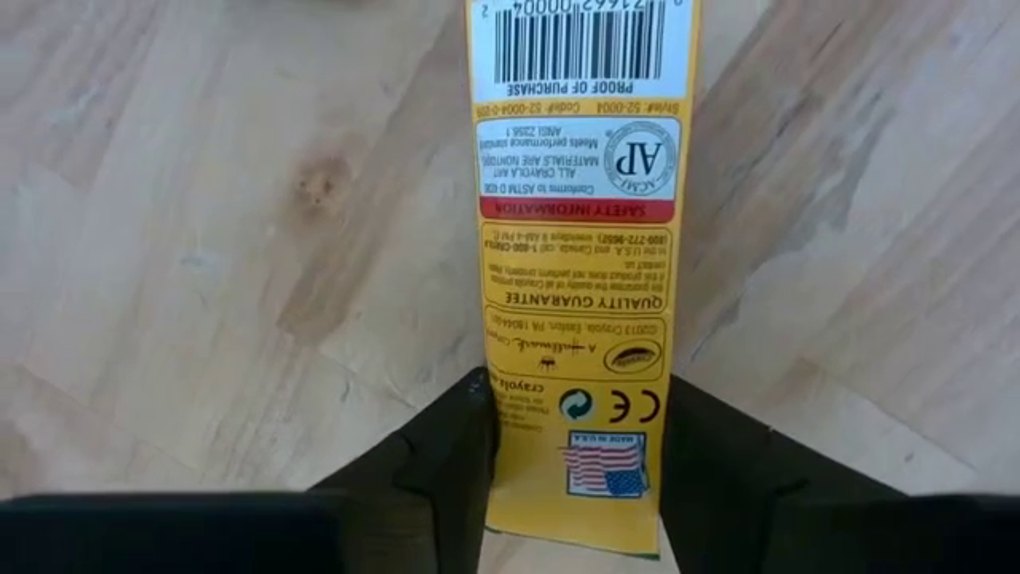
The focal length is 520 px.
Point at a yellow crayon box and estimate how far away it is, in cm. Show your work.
Pixel: (577, 254)
Opposite edges: (482, 279), (674, 279)
Apparent span = 674 − 482 = 192 px
Physical span ≈ 3.1 cm
Distance = focal length × physical span ÷ apparent span = 520 × 3.1 ÷ 192 = 8.4 cm
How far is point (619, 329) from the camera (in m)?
0.08
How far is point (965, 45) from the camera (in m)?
0.09
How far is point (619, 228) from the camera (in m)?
0.08
